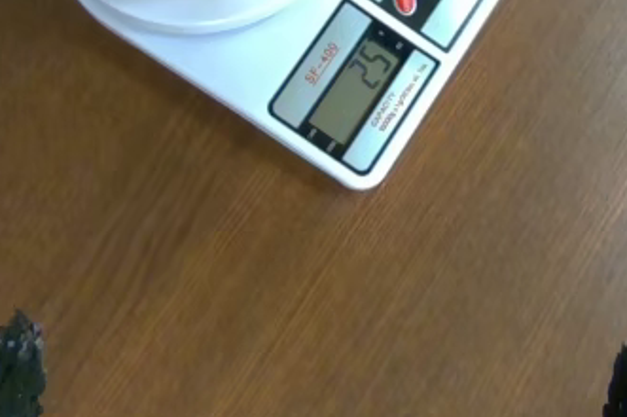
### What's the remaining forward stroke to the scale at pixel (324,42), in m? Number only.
0.210

